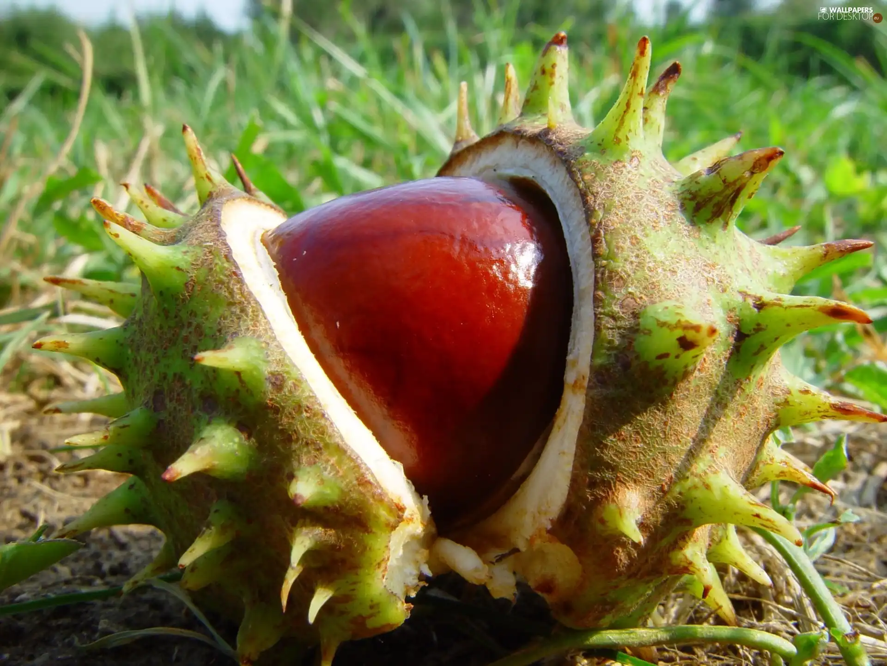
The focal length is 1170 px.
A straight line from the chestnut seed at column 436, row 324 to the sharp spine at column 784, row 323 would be 3 cm long.
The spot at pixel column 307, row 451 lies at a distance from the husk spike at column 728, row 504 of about 4 cm.
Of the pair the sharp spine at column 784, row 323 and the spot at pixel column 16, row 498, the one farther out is the spot at pixel column 16, row 498.
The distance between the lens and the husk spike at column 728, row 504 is 11 cm.
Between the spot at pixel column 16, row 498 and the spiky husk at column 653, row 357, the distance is 10 cm.
